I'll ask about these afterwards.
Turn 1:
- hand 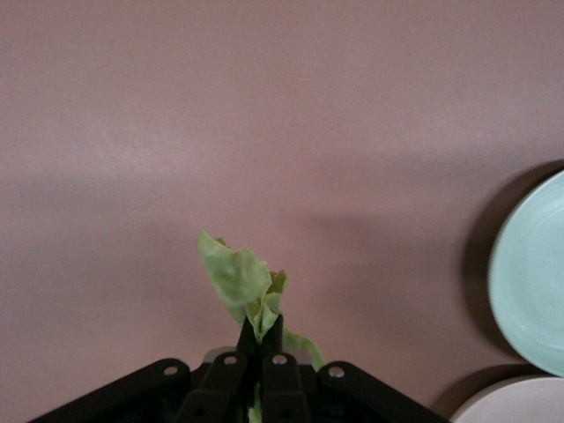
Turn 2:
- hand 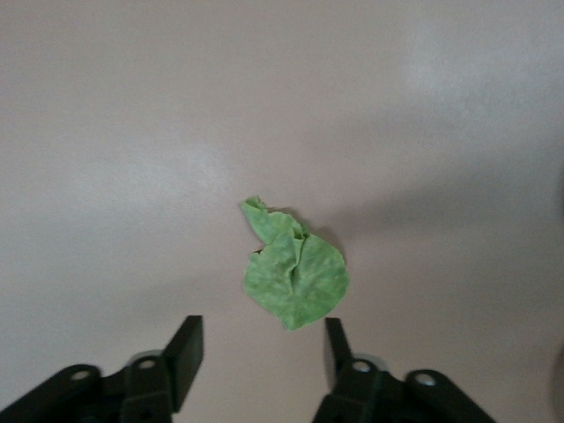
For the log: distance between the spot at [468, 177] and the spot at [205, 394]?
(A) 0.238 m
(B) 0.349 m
B
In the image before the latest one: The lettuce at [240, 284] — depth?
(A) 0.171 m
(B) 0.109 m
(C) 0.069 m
A
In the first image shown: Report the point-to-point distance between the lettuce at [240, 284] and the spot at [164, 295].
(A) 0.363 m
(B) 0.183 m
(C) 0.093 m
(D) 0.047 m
B
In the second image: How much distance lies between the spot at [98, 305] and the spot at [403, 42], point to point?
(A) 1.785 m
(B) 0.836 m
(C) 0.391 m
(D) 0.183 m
C
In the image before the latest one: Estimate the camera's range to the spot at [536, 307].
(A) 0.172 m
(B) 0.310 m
B
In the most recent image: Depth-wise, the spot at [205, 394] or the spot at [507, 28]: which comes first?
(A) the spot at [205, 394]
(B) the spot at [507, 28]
B
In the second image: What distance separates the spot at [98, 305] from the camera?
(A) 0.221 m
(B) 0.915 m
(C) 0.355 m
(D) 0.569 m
C
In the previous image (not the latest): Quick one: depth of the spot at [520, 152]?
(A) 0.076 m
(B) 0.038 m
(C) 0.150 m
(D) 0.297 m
D
